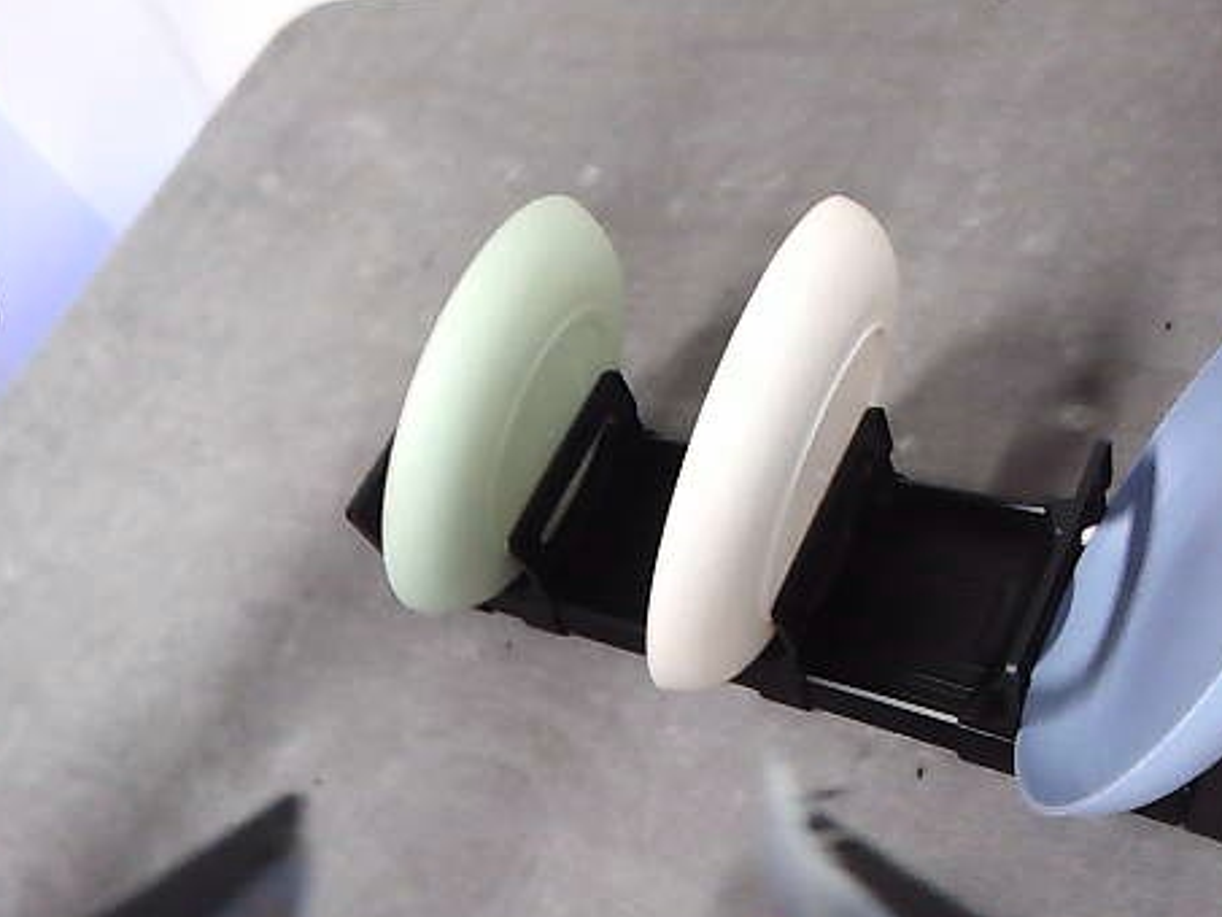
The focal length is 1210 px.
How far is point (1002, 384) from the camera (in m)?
0.57
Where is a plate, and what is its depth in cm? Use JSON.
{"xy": [521, 341], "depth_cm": 48.0}
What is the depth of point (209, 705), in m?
0.68
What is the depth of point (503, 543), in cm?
54.3
